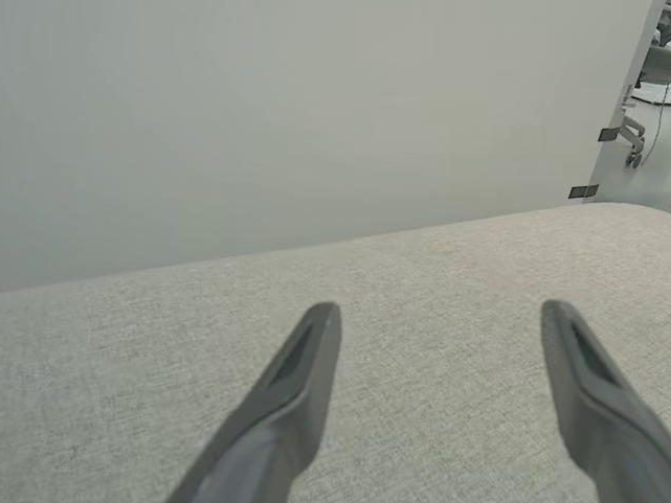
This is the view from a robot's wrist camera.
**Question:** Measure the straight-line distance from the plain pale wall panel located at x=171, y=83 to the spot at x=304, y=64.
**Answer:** ~123 millimetres

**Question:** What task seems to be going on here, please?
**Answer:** No clear task; the open gripper isn't holding anything.

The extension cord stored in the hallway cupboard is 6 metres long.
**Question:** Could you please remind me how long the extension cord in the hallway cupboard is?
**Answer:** 6 metres

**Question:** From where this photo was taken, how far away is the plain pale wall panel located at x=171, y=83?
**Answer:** ~486 millimetres

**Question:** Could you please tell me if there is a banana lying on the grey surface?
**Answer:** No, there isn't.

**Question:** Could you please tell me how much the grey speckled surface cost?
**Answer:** I can't tell its price from a photo.

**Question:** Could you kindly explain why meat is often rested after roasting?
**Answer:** Resting lets the juices settle back into the meat, so less is lost when it is carved.

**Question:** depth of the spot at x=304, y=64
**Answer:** ~519 millimetres

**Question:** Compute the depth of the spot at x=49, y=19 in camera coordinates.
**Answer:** ~435 millimetres

